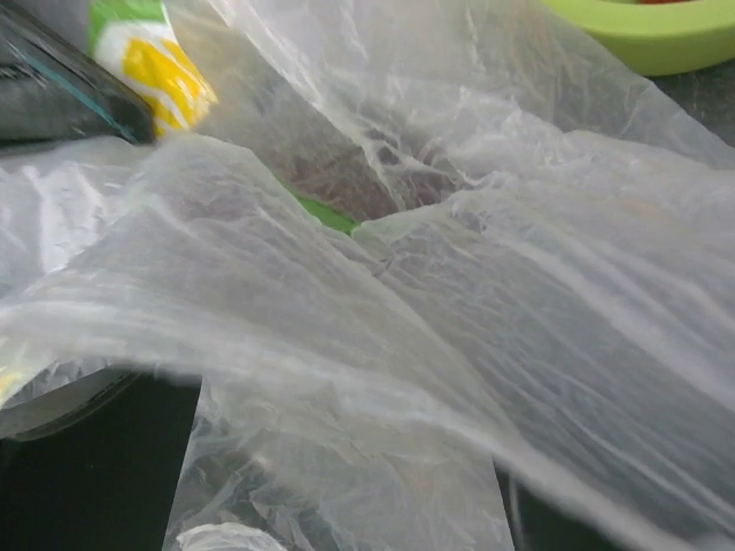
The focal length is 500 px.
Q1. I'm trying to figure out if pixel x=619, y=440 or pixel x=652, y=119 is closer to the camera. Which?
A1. pixel x=619, y=440

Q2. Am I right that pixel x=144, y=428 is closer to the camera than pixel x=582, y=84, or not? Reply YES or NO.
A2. YES

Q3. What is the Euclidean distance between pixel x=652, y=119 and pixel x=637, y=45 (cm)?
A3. 4.6 centimetres

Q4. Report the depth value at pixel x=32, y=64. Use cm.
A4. 13.9 centimetres

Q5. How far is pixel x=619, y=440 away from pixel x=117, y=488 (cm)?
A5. 8.7 centimetres

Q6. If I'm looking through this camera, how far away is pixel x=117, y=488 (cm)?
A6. 9.0 centimetres

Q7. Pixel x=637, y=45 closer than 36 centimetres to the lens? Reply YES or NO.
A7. YES

